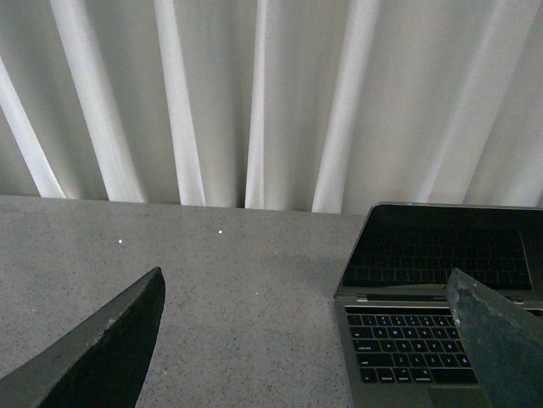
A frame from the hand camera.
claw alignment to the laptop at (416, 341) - right by 7 inches, down by 11 inches
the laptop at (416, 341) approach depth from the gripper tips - 8 inches
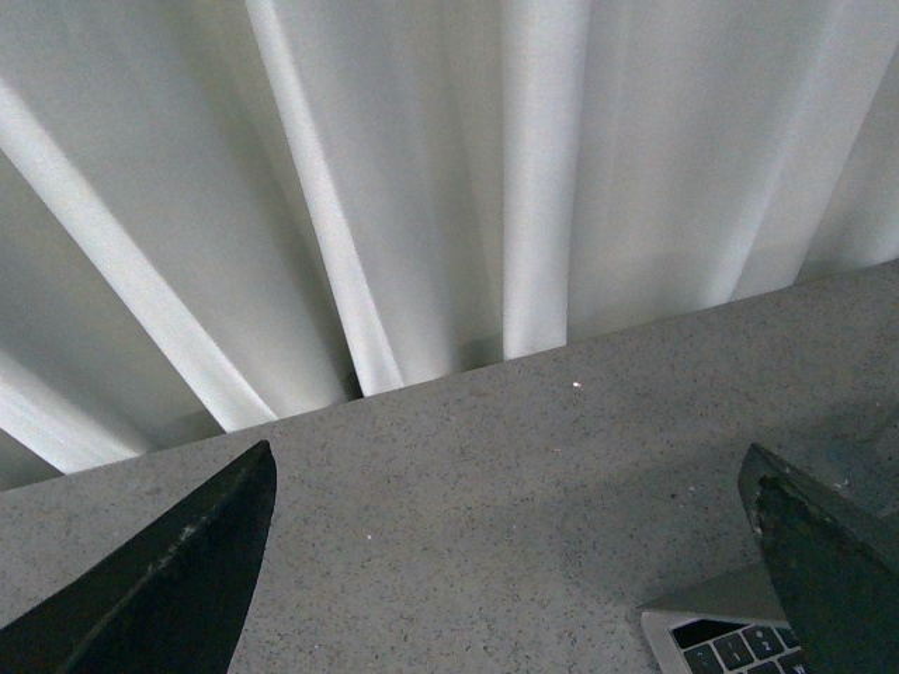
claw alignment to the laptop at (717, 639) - right by 6 inches, down by 9 inches
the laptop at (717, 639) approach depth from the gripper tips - 5 inches
